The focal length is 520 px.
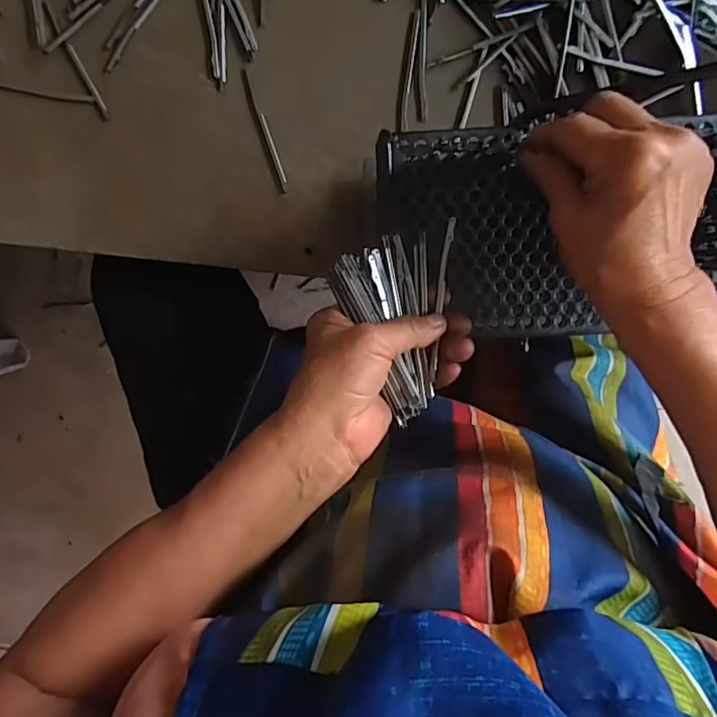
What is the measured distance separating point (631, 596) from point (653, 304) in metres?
0.16

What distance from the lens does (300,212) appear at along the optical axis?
17.66 inches

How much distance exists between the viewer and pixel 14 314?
96.7 centimetres

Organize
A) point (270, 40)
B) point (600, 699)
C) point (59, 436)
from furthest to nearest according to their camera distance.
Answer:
point (59, 436) → point (270, 40) → point (600, 699)

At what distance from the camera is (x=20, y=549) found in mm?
1010

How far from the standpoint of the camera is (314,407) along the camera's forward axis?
286 millimetres

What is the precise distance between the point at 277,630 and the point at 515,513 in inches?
5.68

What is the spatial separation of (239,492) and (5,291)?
911mm

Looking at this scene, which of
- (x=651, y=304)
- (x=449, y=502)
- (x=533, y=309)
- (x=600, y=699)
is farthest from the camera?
(x=533, y=309)

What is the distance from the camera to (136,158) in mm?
441

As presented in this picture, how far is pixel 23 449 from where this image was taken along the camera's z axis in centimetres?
99.0

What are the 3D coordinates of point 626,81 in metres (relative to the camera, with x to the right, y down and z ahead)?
(0.219, -0.227, 0.426)

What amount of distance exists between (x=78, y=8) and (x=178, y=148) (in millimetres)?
141

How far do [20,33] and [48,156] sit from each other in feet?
0.34

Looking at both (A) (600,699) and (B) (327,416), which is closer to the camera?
(A) (600,699)

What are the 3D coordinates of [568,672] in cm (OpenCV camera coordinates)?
(7.9, 11.8, 19.5)

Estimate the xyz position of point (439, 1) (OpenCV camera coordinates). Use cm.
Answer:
(6.6, -29.3, 42.7)

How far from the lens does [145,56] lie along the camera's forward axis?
0.44 m

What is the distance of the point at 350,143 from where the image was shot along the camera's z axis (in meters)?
0.44

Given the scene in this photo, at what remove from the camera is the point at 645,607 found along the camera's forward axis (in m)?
0.29

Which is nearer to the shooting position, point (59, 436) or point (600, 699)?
point (600, 699)

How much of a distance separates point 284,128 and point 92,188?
0.17 meters
